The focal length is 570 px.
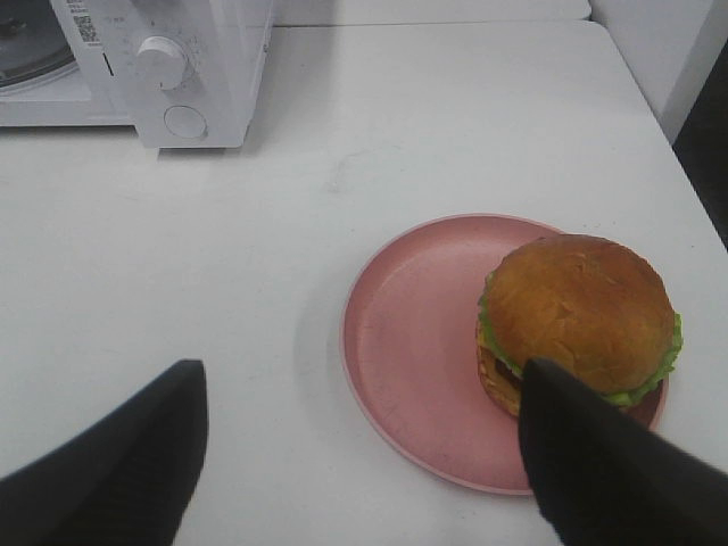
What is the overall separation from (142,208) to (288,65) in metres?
0.24

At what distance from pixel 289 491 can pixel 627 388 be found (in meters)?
0.20

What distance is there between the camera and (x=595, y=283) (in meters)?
0.29

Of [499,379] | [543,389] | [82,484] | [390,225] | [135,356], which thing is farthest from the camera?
[390,225]

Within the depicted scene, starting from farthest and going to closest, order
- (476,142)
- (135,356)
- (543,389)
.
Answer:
(476,142), (135,356), (543,389)

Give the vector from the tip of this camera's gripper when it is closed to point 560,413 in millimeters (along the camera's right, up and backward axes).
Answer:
(34, 3, 19)

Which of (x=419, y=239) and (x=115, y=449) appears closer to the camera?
(x=115, y=449)

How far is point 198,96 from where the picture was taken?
0.48 m

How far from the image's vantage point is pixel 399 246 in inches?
16.81

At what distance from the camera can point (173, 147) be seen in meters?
0.52

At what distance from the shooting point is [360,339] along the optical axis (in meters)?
0.40

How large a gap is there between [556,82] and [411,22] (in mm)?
195

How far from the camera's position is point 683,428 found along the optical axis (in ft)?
1.19

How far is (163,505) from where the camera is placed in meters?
0.10

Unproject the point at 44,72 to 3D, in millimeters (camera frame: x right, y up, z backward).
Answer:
(-295, 165, -529)

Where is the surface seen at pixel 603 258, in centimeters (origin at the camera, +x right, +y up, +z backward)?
(12.6, -0.4, -30.1)

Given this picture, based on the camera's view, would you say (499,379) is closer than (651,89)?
Yes

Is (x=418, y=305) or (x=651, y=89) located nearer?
(x=418, y=305)

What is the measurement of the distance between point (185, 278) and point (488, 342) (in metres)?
0.24

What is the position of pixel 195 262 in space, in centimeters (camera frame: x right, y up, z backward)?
(-13.6, -0.9, -45.9)

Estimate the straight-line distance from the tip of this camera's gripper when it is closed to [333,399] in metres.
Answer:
0.27

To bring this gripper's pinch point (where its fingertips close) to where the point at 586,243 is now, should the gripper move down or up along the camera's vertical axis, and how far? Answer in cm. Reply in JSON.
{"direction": "up", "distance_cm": 3.5}

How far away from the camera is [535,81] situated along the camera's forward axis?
605mm

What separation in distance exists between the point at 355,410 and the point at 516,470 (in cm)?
10.6

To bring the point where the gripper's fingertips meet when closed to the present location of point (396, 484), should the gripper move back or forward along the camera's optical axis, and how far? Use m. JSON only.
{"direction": "forward", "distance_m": 0.223}

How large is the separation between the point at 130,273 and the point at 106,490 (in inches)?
16.13

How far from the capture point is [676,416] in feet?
1.20
